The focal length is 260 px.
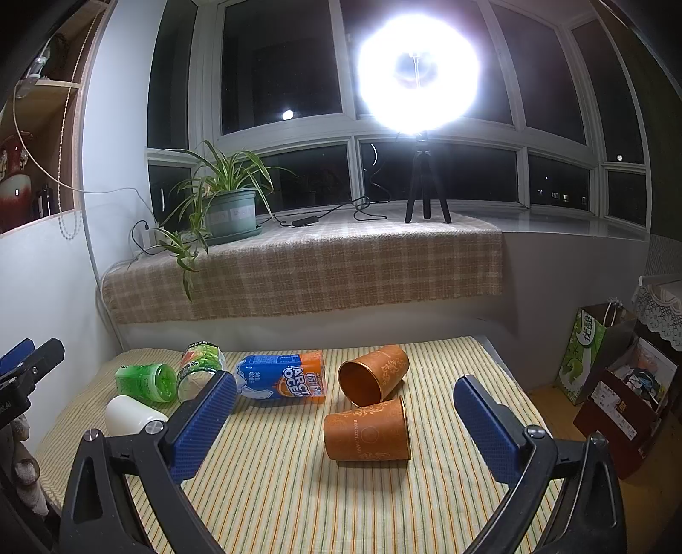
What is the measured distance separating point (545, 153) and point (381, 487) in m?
1.636

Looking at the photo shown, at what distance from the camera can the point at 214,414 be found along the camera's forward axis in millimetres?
87

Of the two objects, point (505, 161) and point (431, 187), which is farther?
point (505, 161)

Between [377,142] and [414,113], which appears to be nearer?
[414,113]

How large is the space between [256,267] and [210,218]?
0.715 ft

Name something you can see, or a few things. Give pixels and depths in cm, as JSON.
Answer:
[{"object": "green bottle", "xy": [147, 380], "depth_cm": 31.3}, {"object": "plaid cover", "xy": [342, 264], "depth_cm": 44.5}, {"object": "potted plant", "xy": [230, 208], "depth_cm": 53.1}, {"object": "blue-orange pouch", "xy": [284, 376], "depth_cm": 32.9}, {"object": "grapefruit can", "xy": [200, 365], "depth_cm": 30.3}, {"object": "white cylinder", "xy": [132, 416], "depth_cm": 22.0}]

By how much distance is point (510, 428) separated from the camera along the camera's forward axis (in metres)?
0.065

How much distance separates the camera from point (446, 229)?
43.2 centimetres

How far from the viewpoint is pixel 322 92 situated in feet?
3.041

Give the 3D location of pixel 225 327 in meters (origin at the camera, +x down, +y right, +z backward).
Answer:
(0.065, -0.243, -0.503)

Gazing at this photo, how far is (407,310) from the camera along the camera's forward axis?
1.580 feet

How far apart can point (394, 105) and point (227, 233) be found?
1.533 ft

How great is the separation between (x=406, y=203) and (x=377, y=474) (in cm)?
109.0

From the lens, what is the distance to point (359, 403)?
338 mm

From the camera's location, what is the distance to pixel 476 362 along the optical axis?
38.0cm

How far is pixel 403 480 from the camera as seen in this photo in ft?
0.721

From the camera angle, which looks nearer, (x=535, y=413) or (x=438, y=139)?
(x=535, y=413)

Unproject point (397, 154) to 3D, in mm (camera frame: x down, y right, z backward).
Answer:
(-648, 251, -1064)
